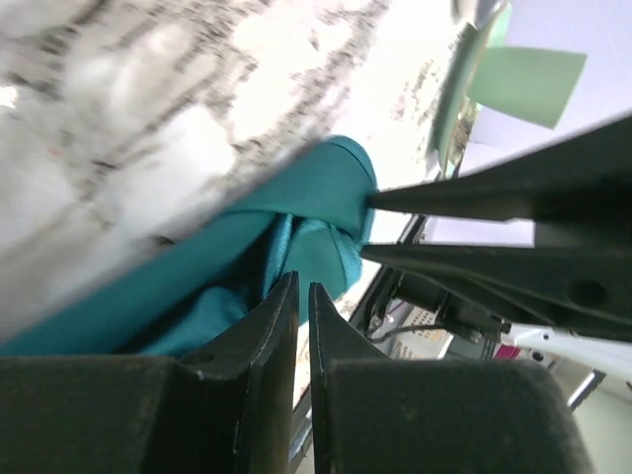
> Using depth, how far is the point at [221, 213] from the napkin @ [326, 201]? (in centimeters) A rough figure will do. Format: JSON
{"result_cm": 4}
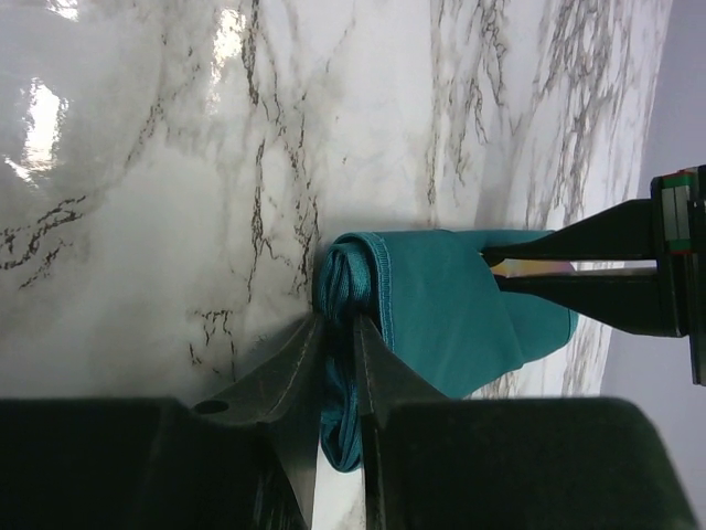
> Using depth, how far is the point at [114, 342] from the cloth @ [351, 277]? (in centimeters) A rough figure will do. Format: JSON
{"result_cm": 7}
